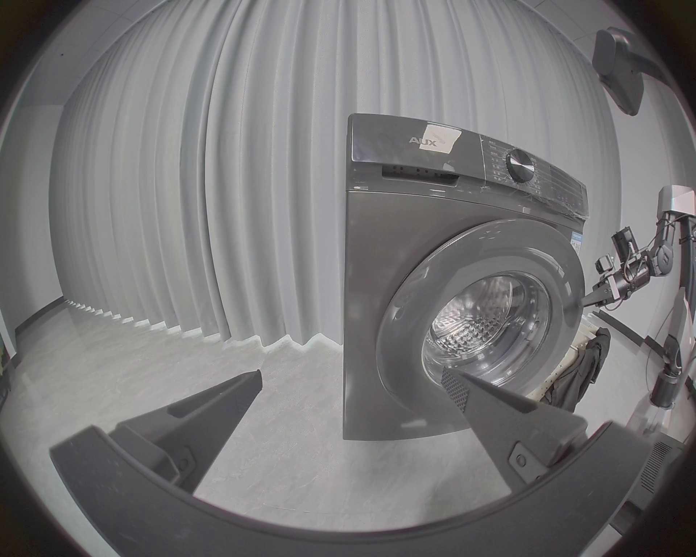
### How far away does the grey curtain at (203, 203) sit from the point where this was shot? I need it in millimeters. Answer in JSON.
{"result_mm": 681}

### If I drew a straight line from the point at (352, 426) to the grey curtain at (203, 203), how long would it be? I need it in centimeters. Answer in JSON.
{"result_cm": 103.0}

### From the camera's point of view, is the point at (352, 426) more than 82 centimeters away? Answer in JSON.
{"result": false}

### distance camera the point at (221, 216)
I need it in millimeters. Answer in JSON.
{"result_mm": 732}

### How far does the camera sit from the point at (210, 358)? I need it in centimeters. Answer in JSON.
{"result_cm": 80.5}

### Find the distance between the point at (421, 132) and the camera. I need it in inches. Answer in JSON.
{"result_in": 8.8}

